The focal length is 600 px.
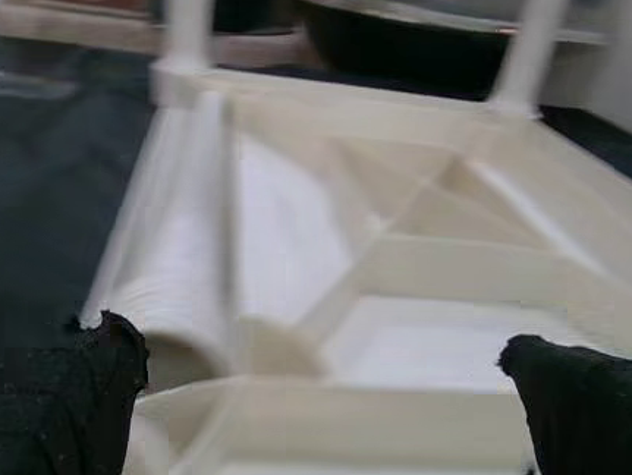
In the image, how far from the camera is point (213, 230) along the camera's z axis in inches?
10.98

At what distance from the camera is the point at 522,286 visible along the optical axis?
1.026 ft

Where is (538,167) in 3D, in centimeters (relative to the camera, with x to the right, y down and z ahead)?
(18.1, -5.6, 49.4)

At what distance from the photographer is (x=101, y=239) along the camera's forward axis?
1.014 feet

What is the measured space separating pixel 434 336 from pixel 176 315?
14.1cm

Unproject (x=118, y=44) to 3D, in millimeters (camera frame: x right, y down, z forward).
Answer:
(-314, -305, 945)

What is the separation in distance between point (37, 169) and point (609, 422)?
1.240 feet

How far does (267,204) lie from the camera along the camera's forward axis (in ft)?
1.242

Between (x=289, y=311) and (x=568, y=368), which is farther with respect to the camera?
(x=289, y=311)

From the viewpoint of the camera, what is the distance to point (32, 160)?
15.29 inches

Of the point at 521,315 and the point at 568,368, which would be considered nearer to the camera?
the point at 568,368

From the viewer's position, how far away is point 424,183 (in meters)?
0.385

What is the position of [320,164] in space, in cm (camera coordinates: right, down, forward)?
(0.3, -5.1, 42.3)

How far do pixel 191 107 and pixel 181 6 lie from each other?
98 mm

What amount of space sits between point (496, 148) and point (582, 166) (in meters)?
0.081

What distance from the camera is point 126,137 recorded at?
0.455 meters

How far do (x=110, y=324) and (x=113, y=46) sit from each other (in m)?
0.949

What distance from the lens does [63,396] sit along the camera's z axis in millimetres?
70

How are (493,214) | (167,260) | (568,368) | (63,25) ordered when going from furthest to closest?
1. (63,25)
2. (493,214)
3. (167,260)
4. (568,368)

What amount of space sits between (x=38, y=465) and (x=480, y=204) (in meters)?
0.371

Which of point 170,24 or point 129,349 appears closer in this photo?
point 129,349

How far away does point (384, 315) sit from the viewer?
0.950 feet

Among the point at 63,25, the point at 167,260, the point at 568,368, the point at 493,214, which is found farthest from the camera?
the point at 63,25
